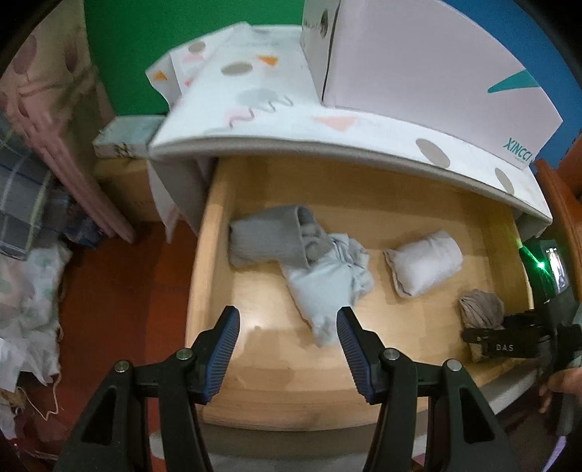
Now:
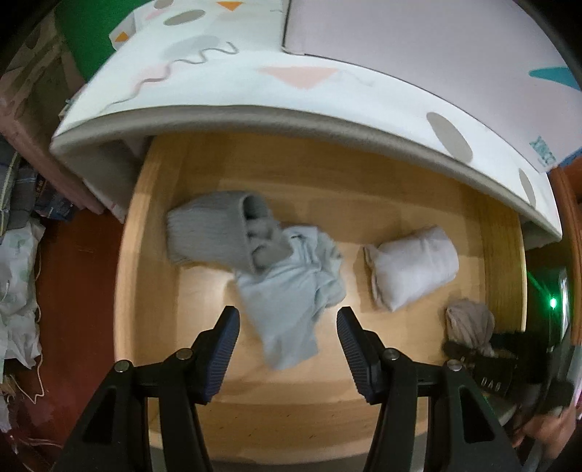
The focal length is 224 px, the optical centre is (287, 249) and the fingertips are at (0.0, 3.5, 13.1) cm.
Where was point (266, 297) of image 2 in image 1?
[314, 286]
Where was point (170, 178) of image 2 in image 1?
[231, 197]
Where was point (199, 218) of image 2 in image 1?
[260, 225]
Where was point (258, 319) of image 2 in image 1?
[307, 305]
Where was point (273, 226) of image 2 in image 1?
[319, 228]
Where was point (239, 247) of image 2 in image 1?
[296, 244]
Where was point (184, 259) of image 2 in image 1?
[243, 262]
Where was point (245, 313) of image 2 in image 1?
[295, 301]
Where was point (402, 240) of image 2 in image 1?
[413, 242]
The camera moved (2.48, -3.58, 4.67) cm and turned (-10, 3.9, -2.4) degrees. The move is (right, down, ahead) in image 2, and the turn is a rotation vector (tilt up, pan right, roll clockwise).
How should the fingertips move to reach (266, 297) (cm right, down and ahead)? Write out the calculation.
In image 1: (314, 286)
Lens distortion: small
With the camera's turn undone = (314, 286) rotated by (10, -3.9, 2.4) degrees = (298, 247)
Disparity in y = 247 − 297 = -50 px
Pixels from centre = 247 − 249 = -2 px
Depth = (focal length × move down − pixels from centre × move ahead) ÷ disparity = (224 × (-3.58) − (-2) × 4.67) ÷ (-50) = (-801.92 − (-9.34)) ÷ (-50) = -792.58 ÷ (-50) = 15.9 cm
Right of the camera = (x − centre x) × depth ÷ focal length = (266 − 287) × 15.9 ÷ 224 = -1.5 cm
Down from the camera = (y − centre y) × depth ÷ focal length = (297 − 249) × 15.9 ÷ 224 = 3.4 cm
From the fingertips = (right, down, depth) − fingertips = (-1.5, 3.4, 15.9) − (0.0, 3.5, 13.1) = (-1.5, -0.1, 2.8) cm
Would closing now pinch that exact spot? no
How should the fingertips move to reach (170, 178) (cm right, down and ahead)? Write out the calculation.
In image 1: (231, 197)
Lens distortion: too large to triangulate
Depth ≈ 15.2 cm
Right of the camera ≈ -9.2 cm
Down from the camera ≈ -5.6 cm
From the fingertips = (right, down, depth) − fingertips = (-9.2, -5.6, 15.2) − (0.0, 3.5, 13.1) = (-9.2, -9.1, 2.1) cm
Would closing now pinch that exact spot? no
